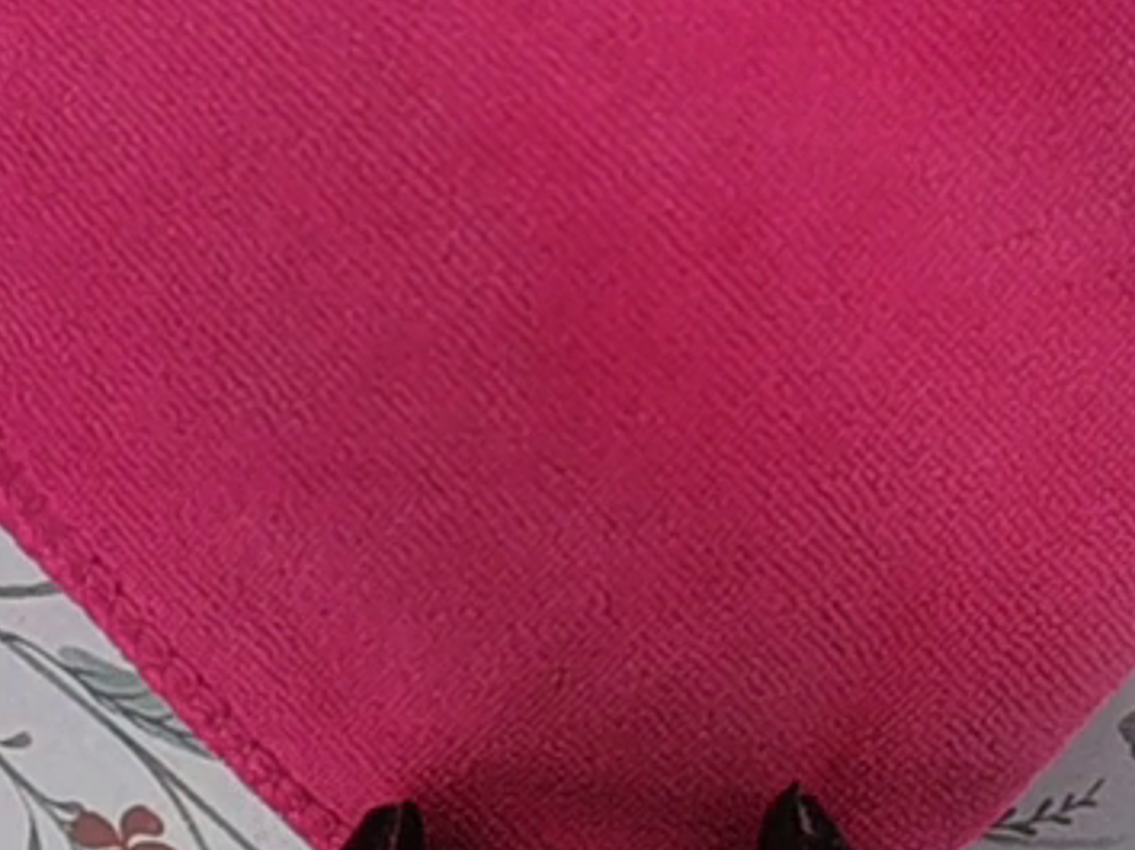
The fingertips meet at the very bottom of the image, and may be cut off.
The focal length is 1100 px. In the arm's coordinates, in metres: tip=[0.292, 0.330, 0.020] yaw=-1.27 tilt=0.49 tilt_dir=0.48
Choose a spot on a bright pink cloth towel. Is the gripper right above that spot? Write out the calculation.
Bright pink cloth towel: at (623, 142)
Going straight down, the gripper lands at: (594, 833)
Gap right in the image ≈ 0.005 m
Gap up in the image ≈ 0.066 m
Image right, in the arm's axes = (cos(yaw), sin(yaw)) = (cos(-1.27), sin(-1.27)) = (0.296, -0.955)
Image up, in the arm's axes = (-sin(yaw), cos(yaw)) = (0.955, 0.296)
Move = gap right × image right + gap up × image up = 0.005 × (0.296, -0.955) + 0.066 × (0.955, 0.296) = (0.065, 0.015) m
Goal = tip + move = (0.292, 0.330) + (0.065, 0.015) = (0.357, 0.345) m
Length of the move = √(0.065² + 0.015²) = 0.067 m
Lined up (within 0.02 m)? 0.067 ≥ 0.02, so no
